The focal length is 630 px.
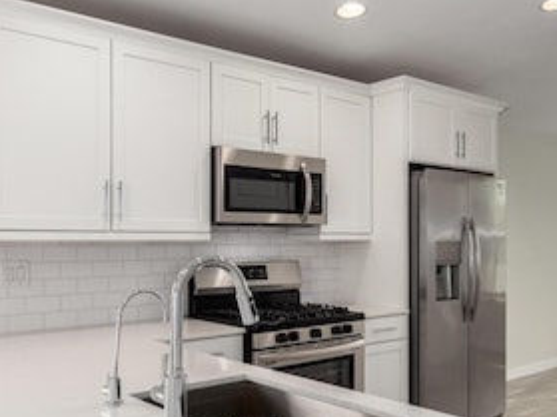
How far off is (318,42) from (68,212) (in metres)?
1.82

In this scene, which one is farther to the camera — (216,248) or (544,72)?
(544,72)

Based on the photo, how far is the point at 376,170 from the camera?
4152 mm

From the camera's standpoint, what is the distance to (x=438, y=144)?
13.7 ft

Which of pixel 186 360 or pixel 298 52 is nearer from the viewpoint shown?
pixel 186 360

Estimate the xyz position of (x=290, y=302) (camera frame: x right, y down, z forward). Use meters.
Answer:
(0.09, 0.59, 3.95)

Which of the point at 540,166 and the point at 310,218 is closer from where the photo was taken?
the point at 310,218

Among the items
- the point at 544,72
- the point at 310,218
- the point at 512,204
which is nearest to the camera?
the point at 310,218

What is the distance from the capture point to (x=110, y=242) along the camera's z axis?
3370mm

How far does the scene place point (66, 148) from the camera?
2957mm

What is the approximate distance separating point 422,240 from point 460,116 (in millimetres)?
987

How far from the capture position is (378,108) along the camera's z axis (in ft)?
13.6

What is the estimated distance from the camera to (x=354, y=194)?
4.04 m

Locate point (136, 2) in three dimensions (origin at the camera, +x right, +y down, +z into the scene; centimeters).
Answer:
(-69, -102, 328)

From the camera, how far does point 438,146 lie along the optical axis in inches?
164

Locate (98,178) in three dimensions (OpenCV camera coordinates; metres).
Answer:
(-0.81, -0.13, 3.03)

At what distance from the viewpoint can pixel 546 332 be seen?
6145mm

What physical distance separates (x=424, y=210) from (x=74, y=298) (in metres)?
2.12

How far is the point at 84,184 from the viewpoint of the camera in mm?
2991

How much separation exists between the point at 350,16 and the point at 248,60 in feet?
2.04

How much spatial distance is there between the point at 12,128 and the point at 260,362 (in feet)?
5.03

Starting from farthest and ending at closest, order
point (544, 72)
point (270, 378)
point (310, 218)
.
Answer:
point (544, 72) > point (310, 218) > point (270, 378)

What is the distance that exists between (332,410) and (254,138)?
6.89ft
